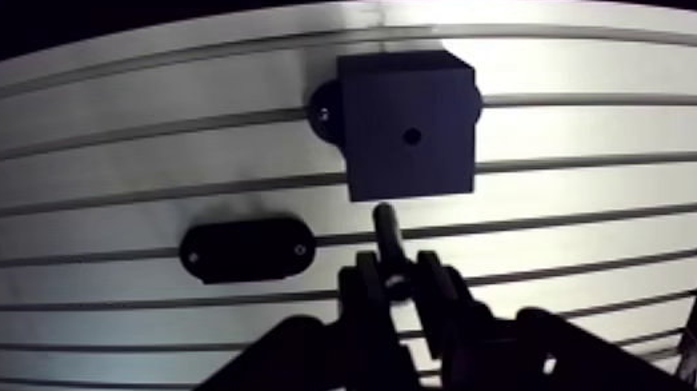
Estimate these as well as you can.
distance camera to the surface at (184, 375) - 44.0 centimetres
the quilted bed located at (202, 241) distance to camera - Not in view
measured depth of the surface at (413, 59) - 30.1 centimetres
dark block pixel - (404, 91)
